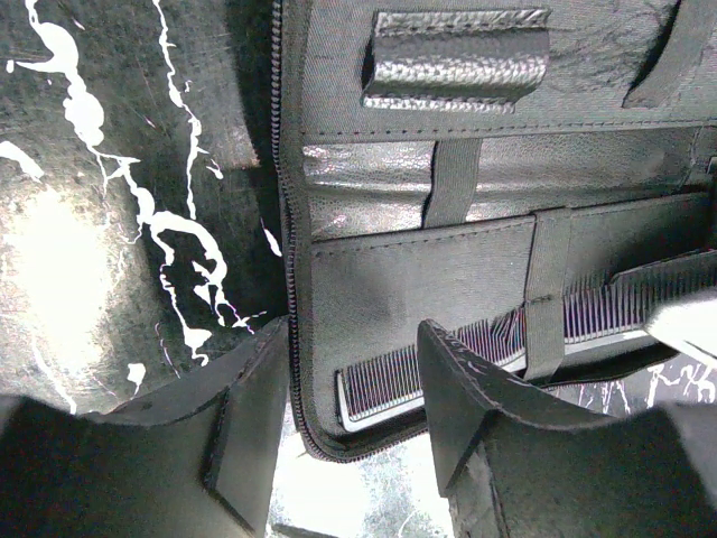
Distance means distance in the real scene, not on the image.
- Q: distance between the spot at pixel (147, 138) and the spot at pixel (366, 356)?
- Roughly 10.1 centimetres.
- distance camera the spot at pixel (565, 48)
- Roughly 13.8 centimetres.
- Which of the two, the spot at pixel (366, 356) or the spot at pixel (648, 281), is further from the camera?
- The spot at pixel (648, 281).
- Which lies at a shorter distance from the camera: the spot at pixel (156, 470) or the spot at pixel (225, 226)?
- The spot at pixel (156, 470).
- For this image, determine the depth of the spot at pixel (147, 138).
- Roughly 12.0 centimetres.
- Is the spot at pixel (174, 37) less than 6 centimetres from the camera? True or false?
- False.
- The spot at pixel (565, 48) to the spot at pixel (225, 226), how far?
- Roughly 12.1 centimetres.
